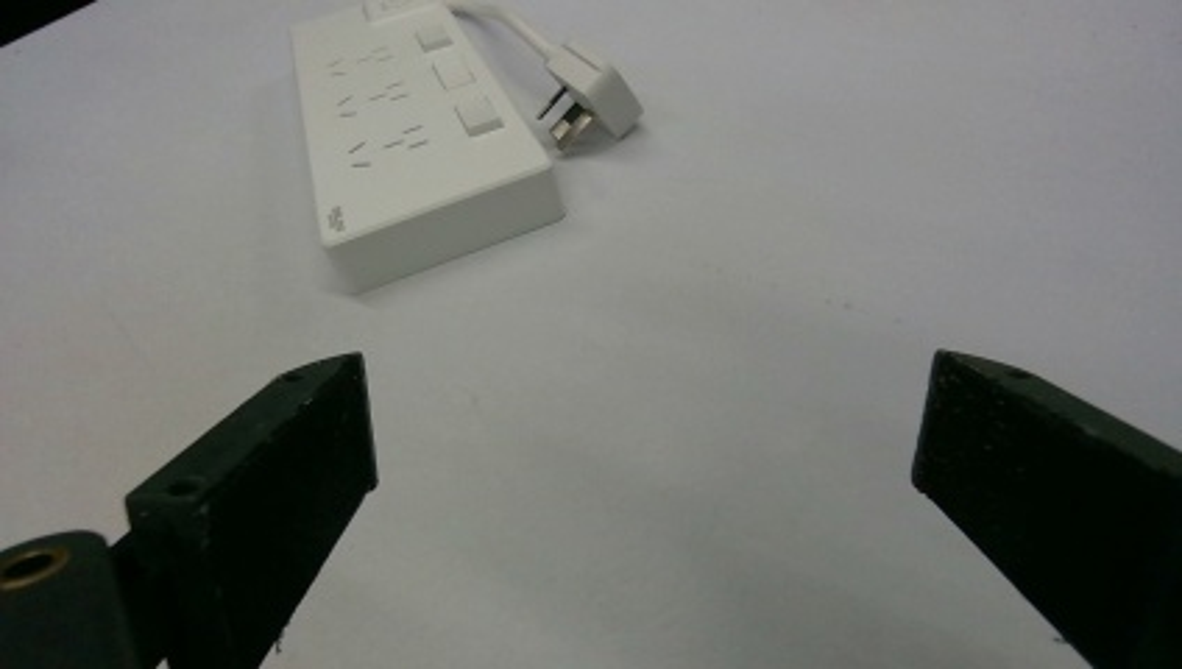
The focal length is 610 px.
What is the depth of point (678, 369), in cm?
18.2
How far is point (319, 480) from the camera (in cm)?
8.0
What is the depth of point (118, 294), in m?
0.24
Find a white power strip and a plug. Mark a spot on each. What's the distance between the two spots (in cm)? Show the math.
White power strip: at (433, 171), depth ≈ 22.4 cm
Plug: at (606, 104), depth ≈ 24.4 cm
Gap across the image ≈ 7.2 cm
Depth gap = 24.4 − 22.4 = 2.0 cm
Distance = √(gap across the image² + depth gap²) = √(7.2² + 2.0²) = 7.5 cm
